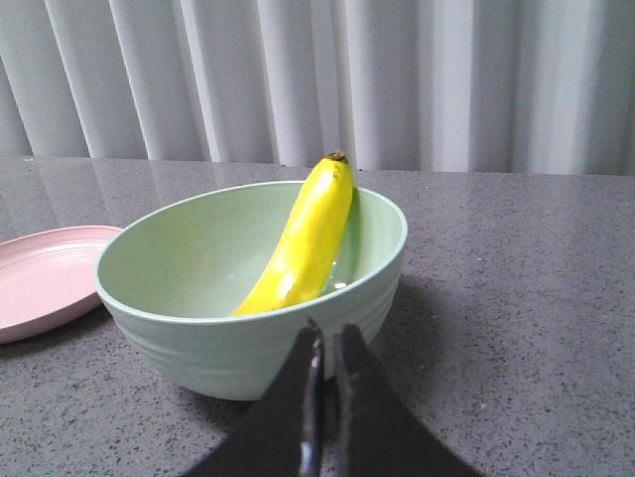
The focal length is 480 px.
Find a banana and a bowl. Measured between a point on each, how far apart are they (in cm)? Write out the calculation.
Banana: at (294, 277), depth ≈ 33.0 cm
Bowl: at (173, 277), depth ≈ 36.9 cm
Offset across the image ≈ 9.4 cm
Depth offset = 36.9 − 33.0 = 3.9 cm
Distance = √(offset across the image² + depth offset²) = √(9.4² + 3.9²) = 10.2 cm
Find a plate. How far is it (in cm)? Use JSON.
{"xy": [47, 285], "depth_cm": 46.9}
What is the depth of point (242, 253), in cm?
40.2
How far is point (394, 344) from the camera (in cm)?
34.5
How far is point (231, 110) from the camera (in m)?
0.785
